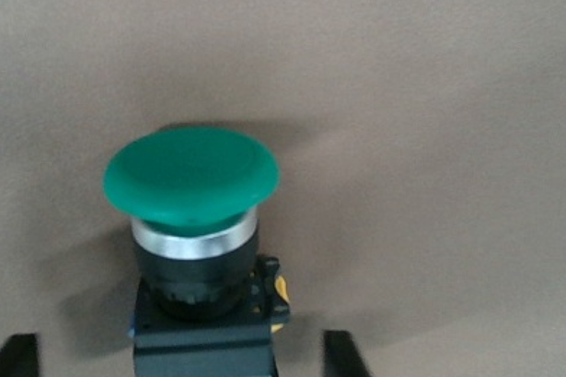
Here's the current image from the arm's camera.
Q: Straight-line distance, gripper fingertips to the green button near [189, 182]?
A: About 7.1 cm
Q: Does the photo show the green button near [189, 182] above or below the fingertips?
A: Above
